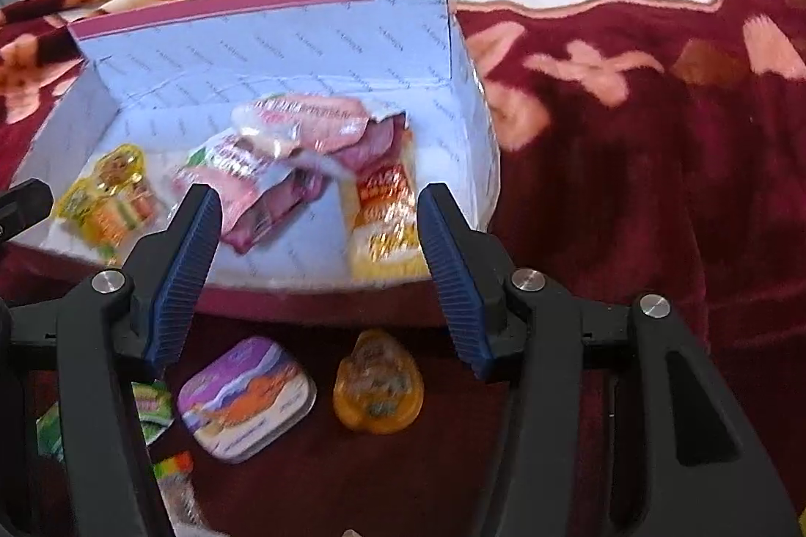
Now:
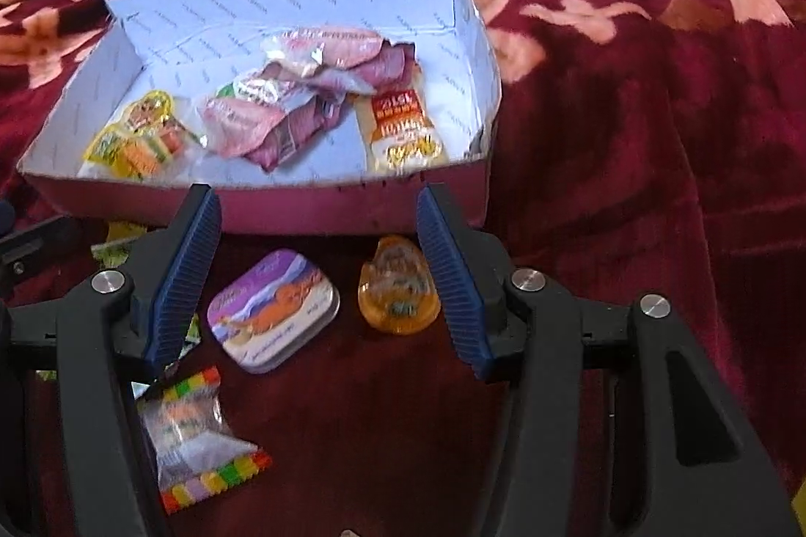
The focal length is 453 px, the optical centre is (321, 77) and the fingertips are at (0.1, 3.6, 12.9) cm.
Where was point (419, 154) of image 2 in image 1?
[405, 245]
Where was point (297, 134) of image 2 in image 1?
[274, 210]
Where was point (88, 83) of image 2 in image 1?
[60, 130]
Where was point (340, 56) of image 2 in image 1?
[319, 138]
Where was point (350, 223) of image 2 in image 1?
[330, 313]
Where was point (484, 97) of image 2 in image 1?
[480, 168]
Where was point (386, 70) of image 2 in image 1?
[371, 149]
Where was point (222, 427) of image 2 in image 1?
[194, 515]
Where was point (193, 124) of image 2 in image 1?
[165, 191]
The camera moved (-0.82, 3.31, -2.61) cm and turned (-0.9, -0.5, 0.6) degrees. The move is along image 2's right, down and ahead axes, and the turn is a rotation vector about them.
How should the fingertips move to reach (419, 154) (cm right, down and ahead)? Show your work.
Match in image 1: (405, 245)
Lens distortion: too large to triangulate
Estimated depth ≈ 21.3 cm
Right of the camera = (x − centre x) × depth / focal length = (419 − 321) × 21.3 / 453 = 4.6 cm
Down from the camera = (y − centre y) × depth / focal length = (154 − 77) × 21.3 / 453 = 3.6 cm
From the fingertips = (right, down, depth) − fingertips = (4.6, 3.6, 21.3) − (0.1, 3.6, 12.9) = (4.5, 0.0, 8.4) cm
Between the fingers? no
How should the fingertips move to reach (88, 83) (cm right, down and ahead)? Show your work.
Match in image 1: (60, 130)
Lens distortion: too large to triangulate
Estimated depth ≈ 31.7 cm
Right of the camera ≈ -18.1 cm
Down from the camera ≈ 0.5 cm
From the fingertips = (right, down, depth) − fingertips = (-18.1, 0.5, 31.7) − (0.1, 3.6, 12.9) = (-18.2, -3.1, 18.8) cm
Between the fingers? no
